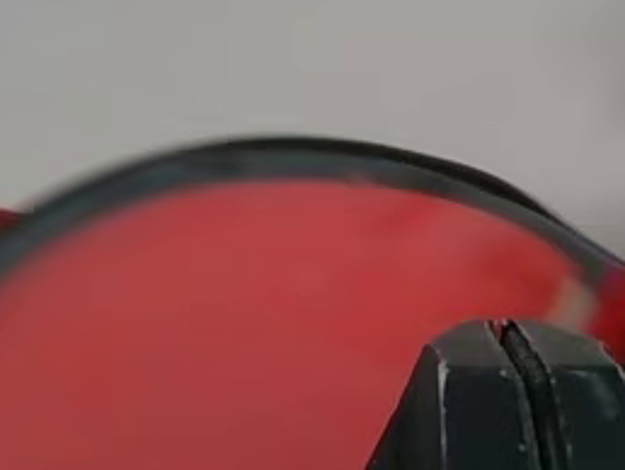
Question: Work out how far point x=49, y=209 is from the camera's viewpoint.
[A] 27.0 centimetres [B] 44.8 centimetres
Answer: A

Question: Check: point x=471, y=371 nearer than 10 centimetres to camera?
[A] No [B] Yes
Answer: B

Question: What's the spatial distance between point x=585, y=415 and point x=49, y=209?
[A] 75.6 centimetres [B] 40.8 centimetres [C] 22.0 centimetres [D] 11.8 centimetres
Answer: C

